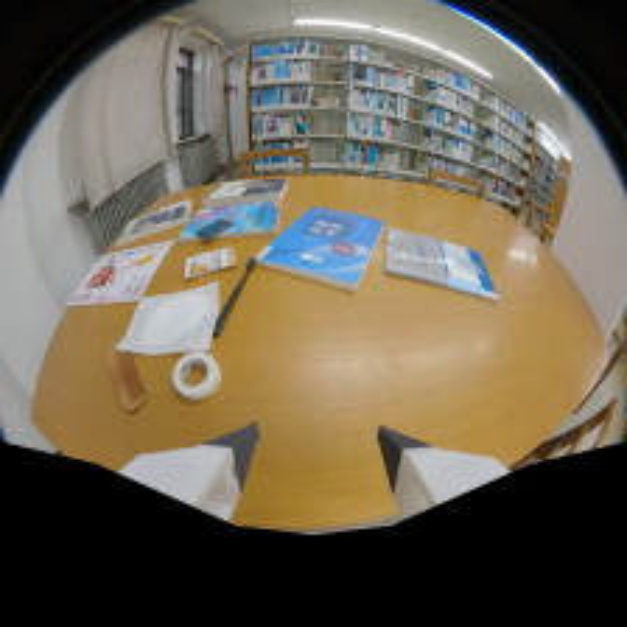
Query: what is distance of the flat white mask near (172,320) to the camera
No need to be exact.
Result: about 36cm
Query: From this vantage point, how far off is the pen near (233,298)? No need to be exact.
Result: about 39cm
Query: I'm wondering how far the pen near (233,298) is from the worktop near (365,365). No need to be exact.
Result: about 23cm
